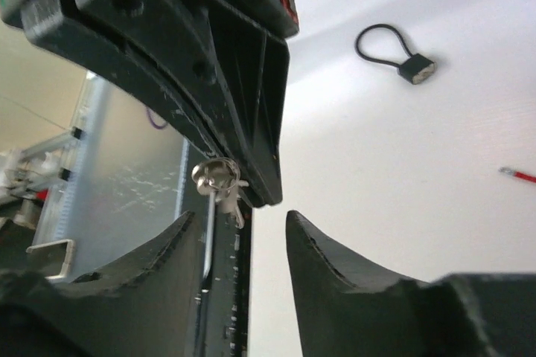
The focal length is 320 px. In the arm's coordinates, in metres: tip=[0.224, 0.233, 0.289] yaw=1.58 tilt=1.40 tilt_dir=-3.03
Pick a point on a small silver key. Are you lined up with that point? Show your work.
Small silver key: at (228, 199)
Spot straight below the gripper: (369, 294)
Offset right in the image ~ -0.005 m
Offset up in the image ~ 0.009 m
Image right, in the arm's axes = (cos(yaw), sin(yaw)) = (cos(1.58), sin(1.58)) = (-0.009, 1.000)
Image up, in the arm's axes = (-sin(yaw), cos(yaw)) = (-1.000, -0.009)
Move = offset right * image right + offset up * image up = -0.005 * (-0.009, 1.000) + 0.009 * (-1.000, -0.009) = (-0.009, -0.005) m
Goal = tip + move = (0.224, 0.233) + (-0.009, -0.005) = (0.215, 0.228) m
Distance to move = sqrt((-0.009)**2 + (-0.005)**2) = 0.010 m
Lined up (within 0.02 m)? 0.010 < 0.02, so yes
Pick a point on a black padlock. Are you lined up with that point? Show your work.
Black padlock: at (415, 68)
Spot straight below the gripper: (369, 294)
Offset right in the image ~ 0.111 m
Offset up in the image ~ 0.268 m
Image right, in the arm's axes = (cos(yaw), sin(yaw)) = (cos(1.58), sin(1.58)) = (-0.009, 1.000)
Image up, in the arm's axes = (-sin(yaw), cos(yaw)) = (-1.000, -0.009)
Move = offset right * image right + offset up * image up = 0.111 * (-0.009, 1.000) + 0.268 * (-1.000, -0.009) = (-0.269, 0.109) m
Goal = tip + move = (0.224, 0.233) + (-0.269, 0.109) = (-0.045, 0.342) m
Distance to move = sqrt((-0.269)**2 + 0.109**2) = 0.290 m
Lined up (within 0.02 m)? 0.290 >= 0.02, so no
